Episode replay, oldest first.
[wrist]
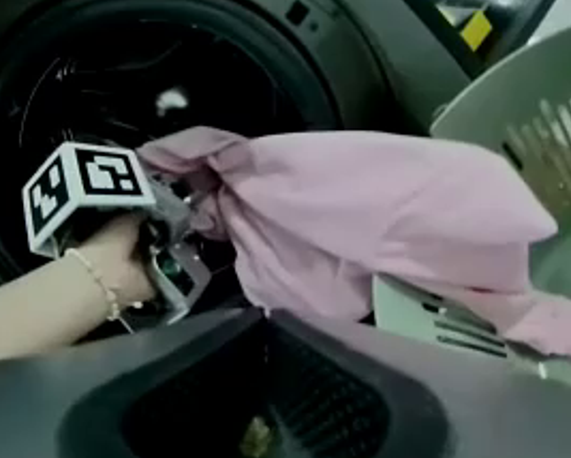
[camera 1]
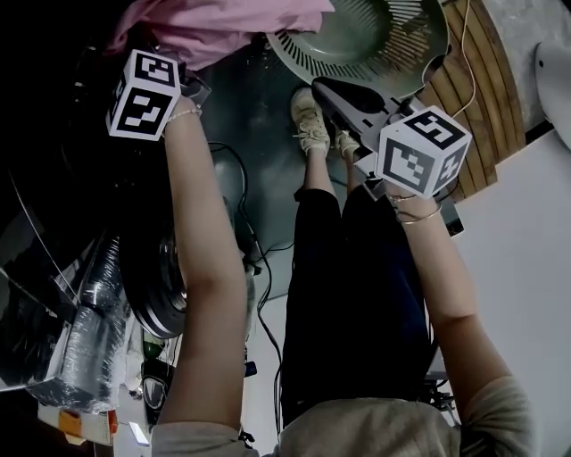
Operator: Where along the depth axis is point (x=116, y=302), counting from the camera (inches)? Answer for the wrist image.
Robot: 9.1 inches
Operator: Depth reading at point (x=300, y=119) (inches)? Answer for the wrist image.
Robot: 11.8 inches
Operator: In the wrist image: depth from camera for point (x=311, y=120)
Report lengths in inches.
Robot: 11.5 inches
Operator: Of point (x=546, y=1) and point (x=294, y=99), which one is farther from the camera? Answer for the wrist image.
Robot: point (x=546, y=1)
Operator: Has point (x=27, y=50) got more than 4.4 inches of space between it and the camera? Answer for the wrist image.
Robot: yes
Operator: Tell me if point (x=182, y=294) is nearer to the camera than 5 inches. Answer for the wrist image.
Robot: no
